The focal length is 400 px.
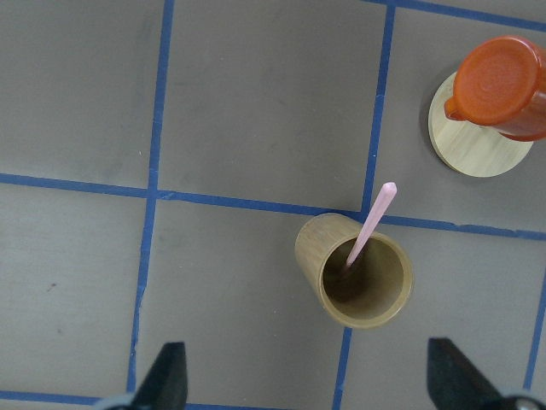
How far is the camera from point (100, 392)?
44.2 centimetres

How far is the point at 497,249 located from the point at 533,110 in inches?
9.24

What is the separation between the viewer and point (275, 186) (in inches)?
17.24

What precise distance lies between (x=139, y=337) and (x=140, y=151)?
205 mm

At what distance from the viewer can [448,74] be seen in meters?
0.443

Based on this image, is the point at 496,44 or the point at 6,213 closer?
the point at 496,44

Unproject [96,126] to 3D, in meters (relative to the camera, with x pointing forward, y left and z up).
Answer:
(0.415, 0.186, 0.082)

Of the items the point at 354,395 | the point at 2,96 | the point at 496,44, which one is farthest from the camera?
the point at 354,395

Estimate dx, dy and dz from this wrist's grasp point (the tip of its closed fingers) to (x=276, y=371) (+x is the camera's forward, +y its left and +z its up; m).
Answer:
(0.299, 0.009, -0.134)

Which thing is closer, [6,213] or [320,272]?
[320,272]

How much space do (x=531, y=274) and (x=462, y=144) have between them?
0.606ft

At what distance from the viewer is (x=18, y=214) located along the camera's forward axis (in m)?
0.416

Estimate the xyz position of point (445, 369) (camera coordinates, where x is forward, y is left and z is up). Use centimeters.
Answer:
(13.0, -5.6, -5.4)

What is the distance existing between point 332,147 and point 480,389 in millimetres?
349

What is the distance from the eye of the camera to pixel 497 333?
1.574 ft

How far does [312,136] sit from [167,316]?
10.08 inches

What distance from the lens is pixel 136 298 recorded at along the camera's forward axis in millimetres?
436

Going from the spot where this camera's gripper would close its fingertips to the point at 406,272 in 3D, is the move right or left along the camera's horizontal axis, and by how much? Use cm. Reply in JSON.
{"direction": "right", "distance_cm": 9.8}

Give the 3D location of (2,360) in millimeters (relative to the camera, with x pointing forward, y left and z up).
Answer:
(429, 297, -170)

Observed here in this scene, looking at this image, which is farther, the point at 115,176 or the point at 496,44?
the point at 115,176

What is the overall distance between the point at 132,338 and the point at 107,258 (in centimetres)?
9.4

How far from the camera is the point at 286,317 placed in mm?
453

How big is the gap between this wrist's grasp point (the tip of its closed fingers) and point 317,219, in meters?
0.266

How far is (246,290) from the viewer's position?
44.6cm

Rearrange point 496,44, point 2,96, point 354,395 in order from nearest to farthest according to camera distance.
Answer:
point 496,44, point 2,96, point 354,395

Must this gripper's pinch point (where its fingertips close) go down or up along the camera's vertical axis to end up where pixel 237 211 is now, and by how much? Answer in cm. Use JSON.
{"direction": "up", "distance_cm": 5.1}

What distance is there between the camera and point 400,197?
1.483 ft
